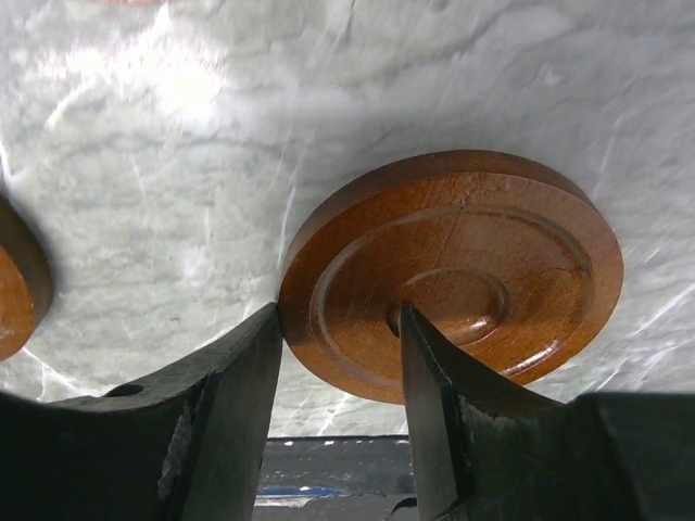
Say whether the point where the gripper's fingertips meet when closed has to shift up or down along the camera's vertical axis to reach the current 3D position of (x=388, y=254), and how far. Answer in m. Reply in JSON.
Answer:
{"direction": "up", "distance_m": 0.020}

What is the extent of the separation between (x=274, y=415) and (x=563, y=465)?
18.6 centimetres

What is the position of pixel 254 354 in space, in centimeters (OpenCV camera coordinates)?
(-2.5, 2.4, 10.6)

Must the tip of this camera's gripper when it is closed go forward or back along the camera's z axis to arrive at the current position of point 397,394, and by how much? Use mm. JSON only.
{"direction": "forward", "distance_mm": 23}

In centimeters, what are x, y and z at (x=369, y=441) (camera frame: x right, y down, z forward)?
(0.7, 9.5, 22.1)

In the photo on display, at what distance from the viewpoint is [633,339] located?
168mm

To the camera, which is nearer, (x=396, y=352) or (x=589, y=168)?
(x=589, y=168)

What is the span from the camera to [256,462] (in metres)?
0.109

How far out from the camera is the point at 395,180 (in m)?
0.112

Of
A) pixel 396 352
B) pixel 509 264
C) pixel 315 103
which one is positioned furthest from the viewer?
pixel 396 352

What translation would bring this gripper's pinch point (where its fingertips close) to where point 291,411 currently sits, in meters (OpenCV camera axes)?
(-0.025, 0.054, 0.053)

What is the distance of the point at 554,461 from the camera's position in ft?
0.123

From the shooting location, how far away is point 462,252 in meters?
0.129

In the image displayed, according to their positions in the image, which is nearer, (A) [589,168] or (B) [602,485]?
(B) [602,485]

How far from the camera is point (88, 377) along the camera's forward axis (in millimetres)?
181

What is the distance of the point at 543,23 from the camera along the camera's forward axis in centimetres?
9.2

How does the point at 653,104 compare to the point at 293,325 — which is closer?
the point at 653,104

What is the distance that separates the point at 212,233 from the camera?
13.0 cm

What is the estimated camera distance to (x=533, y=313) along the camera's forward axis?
0.473ft

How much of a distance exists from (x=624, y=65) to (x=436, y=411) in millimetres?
90

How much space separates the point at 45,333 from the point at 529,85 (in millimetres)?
185

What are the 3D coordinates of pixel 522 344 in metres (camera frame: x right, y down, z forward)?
(0.060, 0.031, 0.154)

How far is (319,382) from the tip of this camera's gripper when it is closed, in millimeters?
52

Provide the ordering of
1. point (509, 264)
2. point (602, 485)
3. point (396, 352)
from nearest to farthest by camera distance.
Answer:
1. point (602, 485)
2. point (509, 264)
3. point (396, 352)

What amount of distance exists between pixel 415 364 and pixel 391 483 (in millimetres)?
188

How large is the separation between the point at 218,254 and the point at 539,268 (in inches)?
3.95

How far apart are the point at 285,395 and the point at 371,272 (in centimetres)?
8.9
